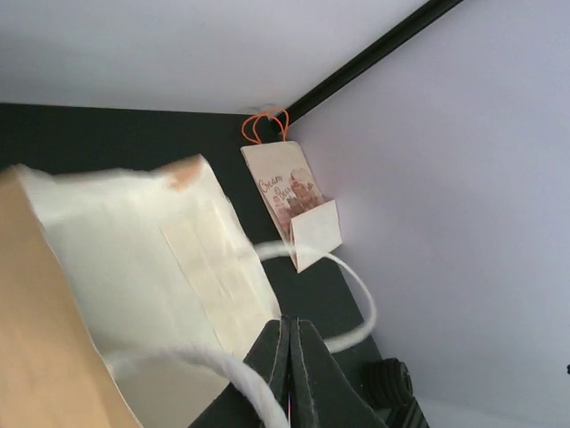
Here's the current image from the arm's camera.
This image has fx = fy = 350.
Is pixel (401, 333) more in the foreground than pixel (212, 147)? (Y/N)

N

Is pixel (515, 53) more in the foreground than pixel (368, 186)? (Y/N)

Y

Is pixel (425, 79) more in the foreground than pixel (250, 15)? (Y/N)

N

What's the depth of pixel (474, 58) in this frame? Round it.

0.63 m

